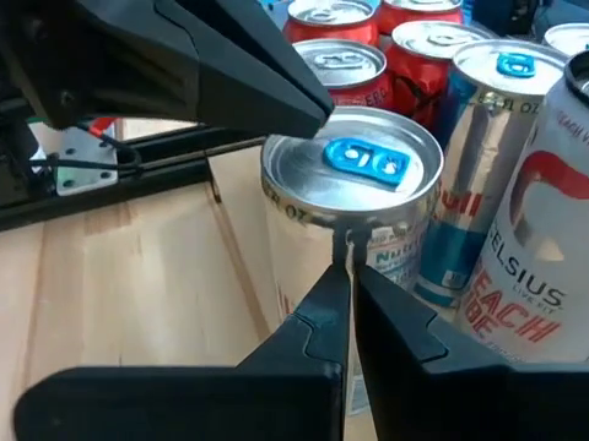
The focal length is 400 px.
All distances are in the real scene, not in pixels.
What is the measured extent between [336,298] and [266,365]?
0.03 meters

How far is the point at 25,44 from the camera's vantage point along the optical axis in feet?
0.30

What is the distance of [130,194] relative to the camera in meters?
0.38

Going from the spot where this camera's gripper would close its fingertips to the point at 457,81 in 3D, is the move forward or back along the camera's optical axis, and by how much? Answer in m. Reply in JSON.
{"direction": "forward", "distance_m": 0.044}

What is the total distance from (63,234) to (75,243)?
18 millimetres

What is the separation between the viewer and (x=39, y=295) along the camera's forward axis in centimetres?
30.6

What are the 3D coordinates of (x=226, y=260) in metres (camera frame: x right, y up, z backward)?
(-0.054, -0.032, -0.322)

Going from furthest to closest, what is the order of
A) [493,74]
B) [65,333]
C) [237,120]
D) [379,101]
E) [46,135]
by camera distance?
[46,135] > [65,333] > [379,101] > [493,74] > [237,120]

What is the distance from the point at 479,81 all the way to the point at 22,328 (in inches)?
12.58

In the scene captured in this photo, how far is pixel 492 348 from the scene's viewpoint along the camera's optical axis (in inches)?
5.87

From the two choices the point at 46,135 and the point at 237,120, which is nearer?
the point at 237,120

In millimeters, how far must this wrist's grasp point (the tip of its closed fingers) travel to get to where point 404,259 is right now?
18

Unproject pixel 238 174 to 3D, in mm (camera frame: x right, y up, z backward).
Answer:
(-45, 37, -327)

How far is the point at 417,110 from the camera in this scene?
0.662ft

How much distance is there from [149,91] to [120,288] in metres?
0.23

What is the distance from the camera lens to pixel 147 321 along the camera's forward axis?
0.28m

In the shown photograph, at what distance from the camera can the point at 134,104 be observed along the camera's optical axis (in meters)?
0.12

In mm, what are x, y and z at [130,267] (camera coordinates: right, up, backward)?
(-128, -37, -321)

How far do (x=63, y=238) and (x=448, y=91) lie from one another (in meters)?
0.33

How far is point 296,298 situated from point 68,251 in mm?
276

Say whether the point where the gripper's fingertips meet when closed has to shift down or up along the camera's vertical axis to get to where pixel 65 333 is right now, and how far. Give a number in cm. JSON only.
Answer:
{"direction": "down", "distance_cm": 6.0}

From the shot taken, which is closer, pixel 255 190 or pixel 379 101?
pixel 379 101

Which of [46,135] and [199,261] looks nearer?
[199,261]

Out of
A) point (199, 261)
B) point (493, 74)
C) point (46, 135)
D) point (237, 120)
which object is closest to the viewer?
point (237, 120)

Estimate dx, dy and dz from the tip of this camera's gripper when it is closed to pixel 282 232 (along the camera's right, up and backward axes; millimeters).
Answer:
(-21, 14, -6)

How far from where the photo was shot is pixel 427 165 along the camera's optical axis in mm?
109

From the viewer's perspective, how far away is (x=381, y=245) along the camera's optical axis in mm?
106
